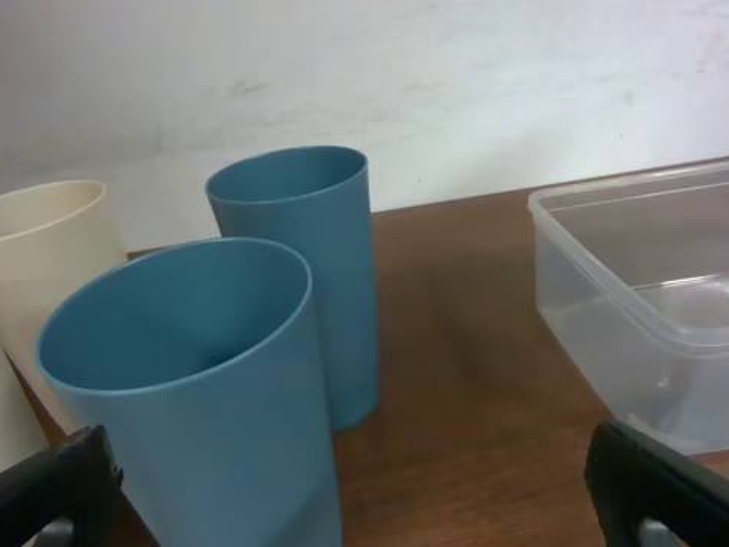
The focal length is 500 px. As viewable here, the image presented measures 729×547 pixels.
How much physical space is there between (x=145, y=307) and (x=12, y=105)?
0.474m

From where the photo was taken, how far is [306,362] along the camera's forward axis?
0.170 metres

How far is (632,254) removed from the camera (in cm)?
39.4

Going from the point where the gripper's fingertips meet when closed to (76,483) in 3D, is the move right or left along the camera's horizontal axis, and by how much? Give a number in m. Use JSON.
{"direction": "left", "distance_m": 0.046}

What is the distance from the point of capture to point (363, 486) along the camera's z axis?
0.288 meters

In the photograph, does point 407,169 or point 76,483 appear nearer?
point 76,483

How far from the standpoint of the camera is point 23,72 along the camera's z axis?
51.6 cm

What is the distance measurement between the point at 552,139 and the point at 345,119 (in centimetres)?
26.5

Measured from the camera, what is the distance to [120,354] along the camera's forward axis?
8.04 inches

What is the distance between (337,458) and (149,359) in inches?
5.62

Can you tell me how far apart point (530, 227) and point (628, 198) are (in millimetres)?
184

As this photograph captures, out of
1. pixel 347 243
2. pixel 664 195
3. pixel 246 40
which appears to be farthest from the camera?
pixel 246 40

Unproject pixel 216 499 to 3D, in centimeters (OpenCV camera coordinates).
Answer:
(-5.0, 7.6, 16.5)

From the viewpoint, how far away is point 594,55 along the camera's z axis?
58.8 cm

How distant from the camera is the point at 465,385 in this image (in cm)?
35.0

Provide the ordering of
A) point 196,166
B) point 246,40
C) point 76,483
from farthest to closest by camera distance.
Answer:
point 196,166
point 246,40
point 76,483

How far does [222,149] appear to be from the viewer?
0.583m

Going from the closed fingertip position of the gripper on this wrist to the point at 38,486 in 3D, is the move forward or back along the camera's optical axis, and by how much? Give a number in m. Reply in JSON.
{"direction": "back", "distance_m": 0.023}

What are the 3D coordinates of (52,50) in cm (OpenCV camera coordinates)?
(-33.0, -23.5, 51.1)

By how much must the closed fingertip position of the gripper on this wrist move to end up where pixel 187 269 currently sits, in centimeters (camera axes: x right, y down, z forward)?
(-7.5, -3.6, 12.0)

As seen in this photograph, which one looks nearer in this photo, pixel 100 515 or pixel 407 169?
pixel 100 515

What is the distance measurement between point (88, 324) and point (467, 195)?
53.4 cm

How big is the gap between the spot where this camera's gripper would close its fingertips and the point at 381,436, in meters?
0.234

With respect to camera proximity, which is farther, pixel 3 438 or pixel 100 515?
pixel 3 438

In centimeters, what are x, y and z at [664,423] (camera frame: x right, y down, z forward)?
(16.2, 8.1, 26.7)

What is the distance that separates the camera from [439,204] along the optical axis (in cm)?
62.7

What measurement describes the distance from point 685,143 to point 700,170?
35.2 cm
